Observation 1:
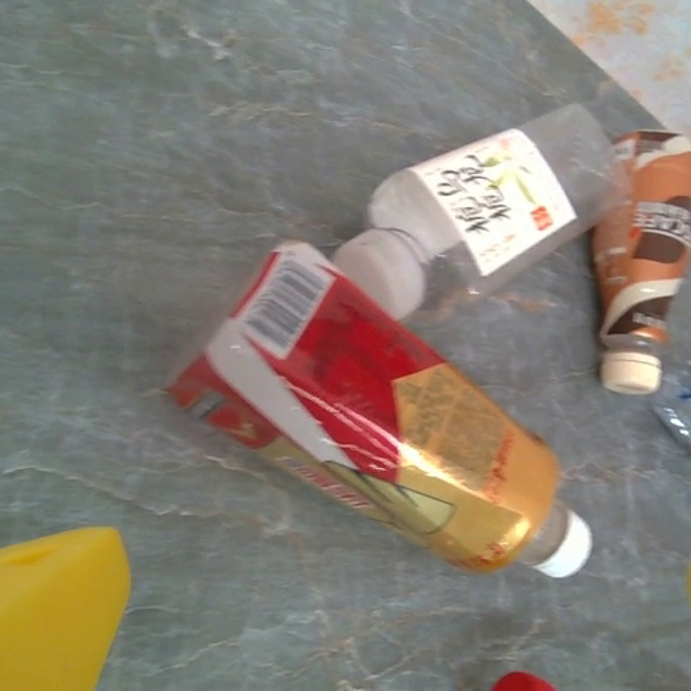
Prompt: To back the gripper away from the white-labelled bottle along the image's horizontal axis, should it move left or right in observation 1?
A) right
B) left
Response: B) left

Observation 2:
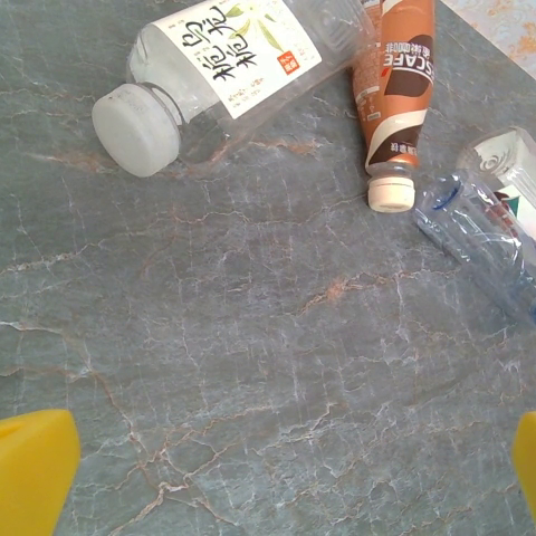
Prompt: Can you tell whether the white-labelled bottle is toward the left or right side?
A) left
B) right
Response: B) right

